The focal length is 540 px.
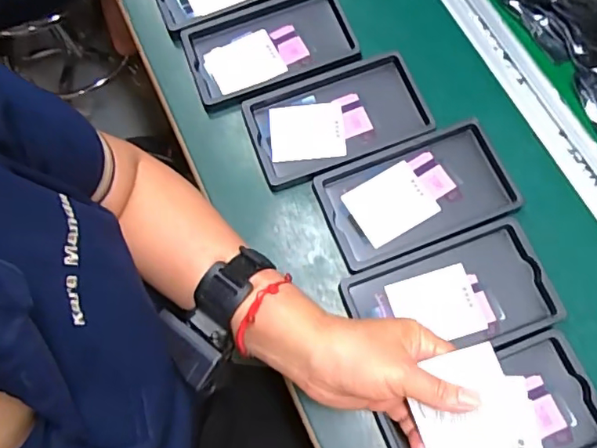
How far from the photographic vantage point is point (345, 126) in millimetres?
507

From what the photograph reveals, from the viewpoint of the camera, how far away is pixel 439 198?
48.1cm

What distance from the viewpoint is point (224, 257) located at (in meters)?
0.396

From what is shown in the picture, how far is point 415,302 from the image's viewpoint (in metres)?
0.456

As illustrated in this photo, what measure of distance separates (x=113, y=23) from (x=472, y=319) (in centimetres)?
102.5

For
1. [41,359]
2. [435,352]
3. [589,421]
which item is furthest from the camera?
[589,421]

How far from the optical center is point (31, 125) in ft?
0.937

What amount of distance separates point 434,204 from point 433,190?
0.042 feet

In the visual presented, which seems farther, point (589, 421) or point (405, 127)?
point (405, 127)

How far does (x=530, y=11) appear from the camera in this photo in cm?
53.4

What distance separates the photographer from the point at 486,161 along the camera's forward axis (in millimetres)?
486

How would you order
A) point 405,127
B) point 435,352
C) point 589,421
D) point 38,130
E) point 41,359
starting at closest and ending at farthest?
point 41,359, point 38,130, point 435,352, point 589,421, point 405,127

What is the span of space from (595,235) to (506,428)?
8.29 inches

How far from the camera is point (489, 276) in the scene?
1.498 feet

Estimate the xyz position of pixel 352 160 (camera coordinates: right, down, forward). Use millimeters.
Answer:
(48, -57, 485)

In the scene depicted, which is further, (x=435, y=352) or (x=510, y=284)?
(x=510, y=284)

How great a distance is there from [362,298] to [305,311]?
9.6 centimetres

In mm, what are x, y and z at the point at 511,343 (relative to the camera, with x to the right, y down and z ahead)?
(168, 94, 434)

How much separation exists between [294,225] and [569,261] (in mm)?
234

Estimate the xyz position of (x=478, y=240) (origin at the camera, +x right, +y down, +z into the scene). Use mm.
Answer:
(151, 13, 462)

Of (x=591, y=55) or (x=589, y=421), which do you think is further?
(x=591, y=55)

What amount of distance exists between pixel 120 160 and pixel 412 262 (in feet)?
0.815

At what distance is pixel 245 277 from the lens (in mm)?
386
